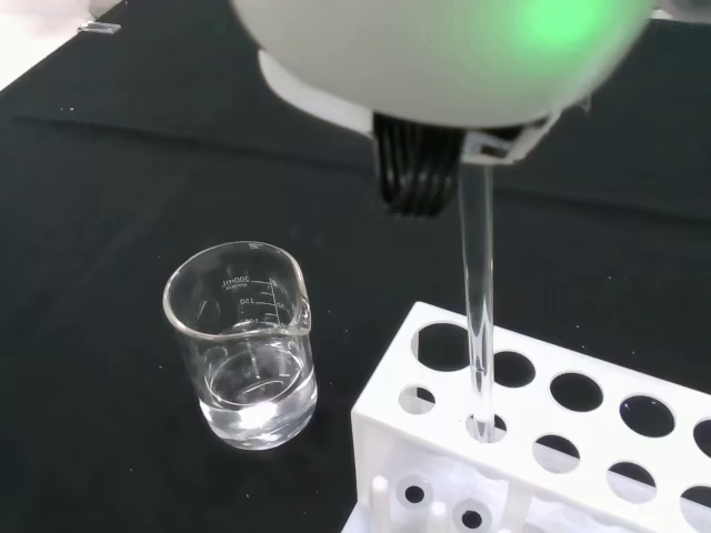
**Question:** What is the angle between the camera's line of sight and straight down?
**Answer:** 46°

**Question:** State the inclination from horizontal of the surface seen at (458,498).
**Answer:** 5°

